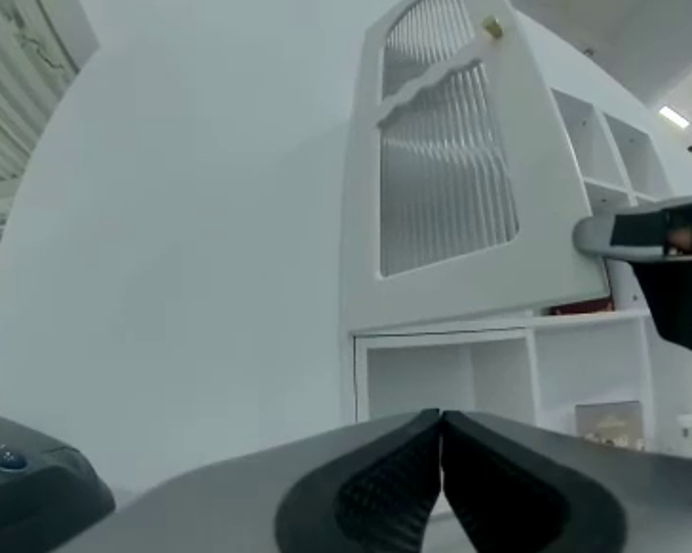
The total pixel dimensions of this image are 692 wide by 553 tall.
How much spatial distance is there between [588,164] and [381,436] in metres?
0.939

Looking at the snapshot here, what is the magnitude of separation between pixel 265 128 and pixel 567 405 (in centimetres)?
113.1

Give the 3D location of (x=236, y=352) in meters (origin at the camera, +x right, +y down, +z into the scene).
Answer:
(-0.239, 0.161, 0.630)

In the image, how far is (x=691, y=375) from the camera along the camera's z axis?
442 millimetres

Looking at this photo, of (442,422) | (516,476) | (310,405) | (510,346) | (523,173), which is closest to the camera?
(516,476)

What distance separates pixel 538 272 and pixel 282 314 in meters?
0.554

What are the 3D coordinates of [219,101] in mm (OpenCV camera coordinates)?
(-407, -510, 805)

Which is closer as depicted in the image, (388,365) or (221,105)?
(388,365)

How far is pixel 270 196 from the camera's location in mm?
726

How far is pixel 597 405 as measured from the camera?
50.1 cm

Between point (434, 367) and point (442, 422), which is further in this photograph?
point (434, 367)

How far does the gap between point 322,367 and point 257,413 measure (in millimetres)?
168

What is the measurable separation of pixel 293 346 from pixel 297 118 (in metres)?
0.620

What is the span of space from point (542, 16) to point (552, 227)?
5.279 m

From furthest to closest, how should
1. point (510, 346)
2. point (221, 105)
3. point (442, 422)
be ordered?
point (221, 105) → point (510, 346) → point (442, 422)

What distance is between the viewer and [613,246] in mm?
119

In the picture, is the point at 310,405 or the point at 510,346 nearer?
the point at 510,346

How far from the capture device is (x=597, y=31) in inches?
93.52

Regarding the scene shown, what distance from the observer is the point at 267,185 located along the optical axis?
73.4 centimetres

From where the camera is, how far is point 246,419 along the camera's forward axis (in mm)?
594

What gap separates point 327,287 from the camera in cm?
67.2

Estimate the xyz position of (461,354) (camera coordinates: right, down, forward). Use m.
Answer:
(0.258, 0.185, 0.615)

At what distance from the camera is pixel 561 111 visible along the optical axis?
1.996 ft
